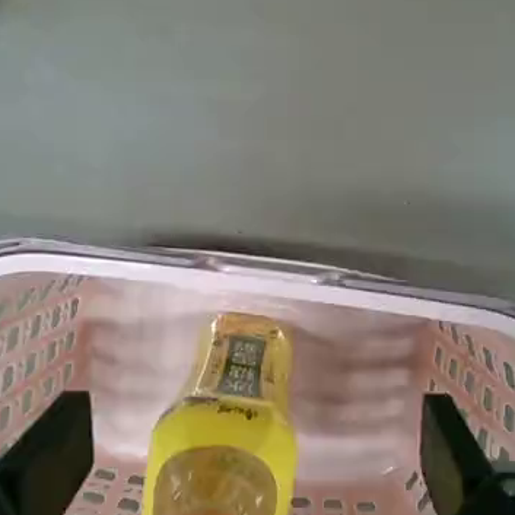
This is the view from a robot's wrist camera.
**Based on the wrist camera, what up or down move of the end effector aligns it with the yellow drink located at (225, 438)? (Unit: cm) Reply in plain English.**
Offset is 4 cm down.

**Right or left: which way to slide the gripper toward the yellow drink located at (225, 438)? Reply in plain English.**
Left, as far as I can tell.

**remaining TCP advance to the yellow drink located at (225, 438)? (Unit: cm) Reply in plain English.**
That'd be 6 cm.

